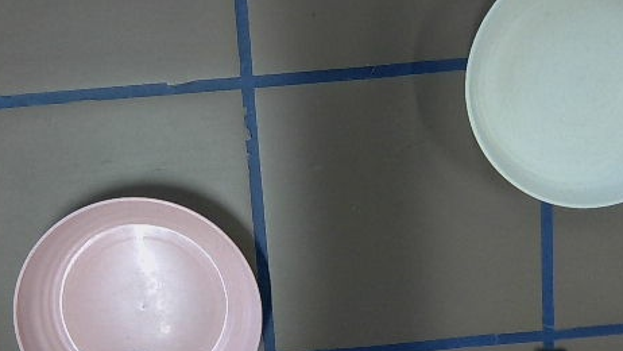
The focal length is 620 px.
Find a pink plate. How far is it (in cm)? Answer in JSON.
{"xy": [132, 274], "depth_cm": 52.8}
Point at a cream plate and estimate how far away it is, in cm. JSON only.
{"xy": [591, 85], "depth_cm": 50.5}
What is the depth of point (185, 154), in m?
0.51
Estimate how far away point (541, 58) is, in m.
0.50
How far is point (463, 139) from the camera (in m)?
0.52
